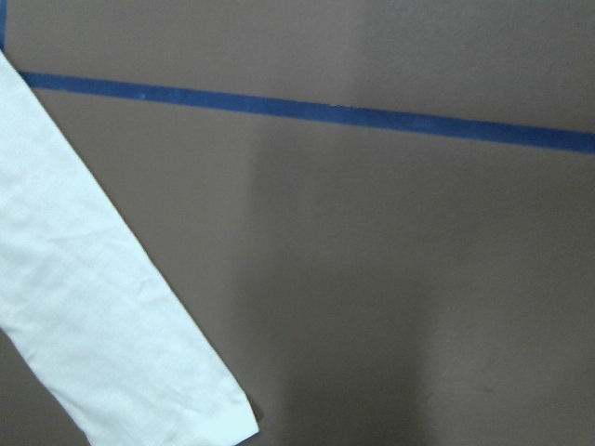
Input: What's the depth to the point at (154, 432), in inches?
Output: 11.0 inches
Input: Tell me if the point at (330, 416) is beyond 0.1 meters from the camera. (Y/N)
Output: Y
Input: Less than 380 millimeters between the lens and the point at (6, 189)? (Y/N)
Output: Y
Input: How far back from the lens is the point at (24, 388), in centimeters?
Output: 30.2 centimeters
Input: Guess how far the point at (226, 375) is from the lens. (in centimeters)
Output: 26.5 centimeters
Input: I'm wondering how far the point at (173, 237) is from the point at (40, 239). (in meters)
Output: 0.096 meters
